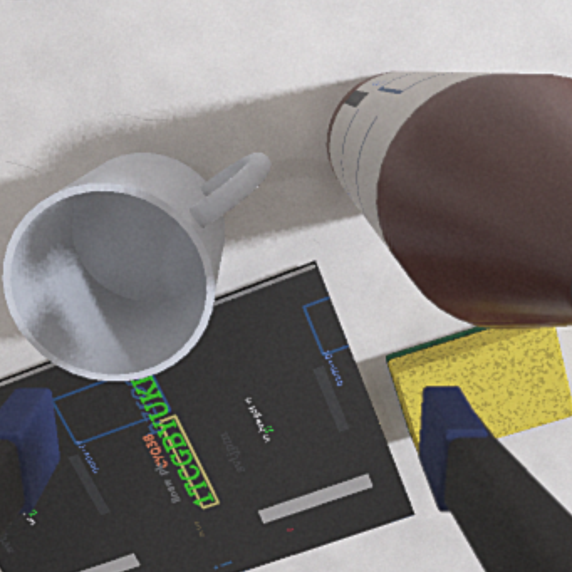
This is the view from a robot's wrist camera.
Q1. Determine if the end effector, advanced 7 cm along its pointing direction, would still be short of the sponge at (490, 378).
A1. Yes

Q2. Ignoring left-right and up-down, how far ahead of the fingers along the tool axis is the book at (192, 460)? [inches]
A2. 6.9 in from the fingertips.

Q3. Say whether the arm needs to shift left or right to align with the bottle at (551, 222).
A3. It's right for the bottle at (551, 222).

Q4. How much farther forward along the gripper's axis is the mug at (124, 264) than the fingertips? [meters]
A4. Close to 0.182 m.

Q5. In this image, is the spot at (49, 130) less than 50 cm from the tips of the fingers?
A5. Yes

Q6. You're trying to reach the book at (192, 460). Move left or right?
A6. Left, judging by the image.

